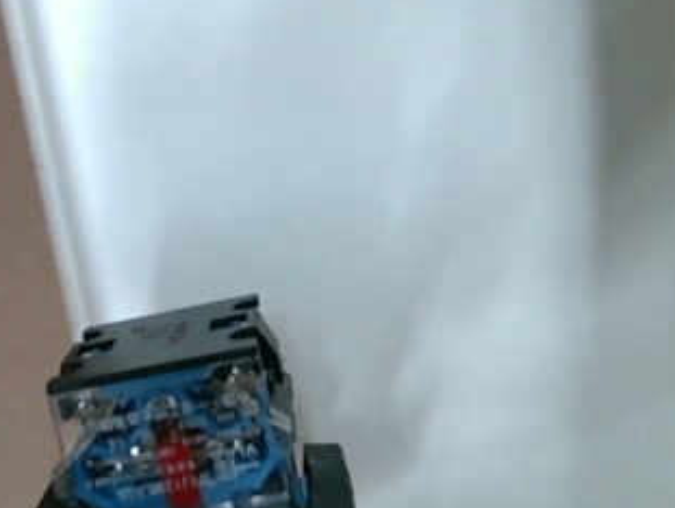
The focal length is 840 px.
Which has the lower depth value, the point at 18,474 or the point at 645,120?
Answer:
point at 645,120
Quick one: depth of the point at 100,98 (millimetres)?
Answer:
292
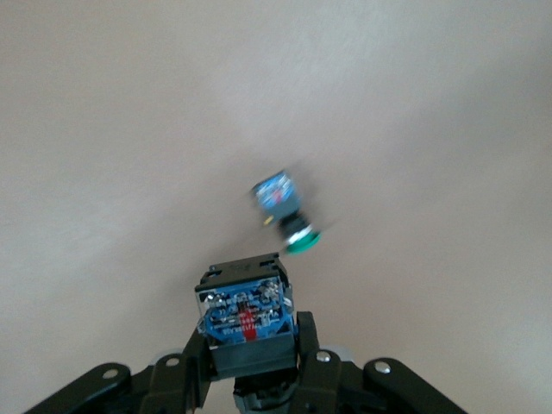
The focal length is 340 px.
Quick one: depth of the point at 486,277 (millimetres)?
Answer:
366
